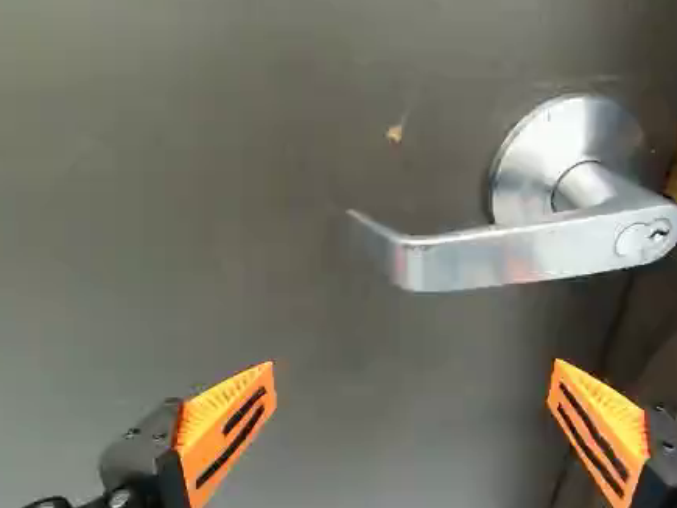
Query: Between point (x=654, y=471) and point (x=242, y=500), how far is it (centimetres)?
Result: Estimated: 25.9 centimetres.
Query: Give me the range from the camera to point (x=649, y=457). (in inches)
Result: Maybe 3.7 inches.
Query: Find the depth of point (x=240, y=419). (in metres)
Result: The camera is 0.156 metres from point (x=240, y=419).
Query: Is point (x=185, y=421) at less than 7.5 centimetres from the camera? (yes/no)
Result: No
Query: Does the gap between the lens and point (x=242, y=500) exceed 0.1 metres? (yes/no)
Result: Yes
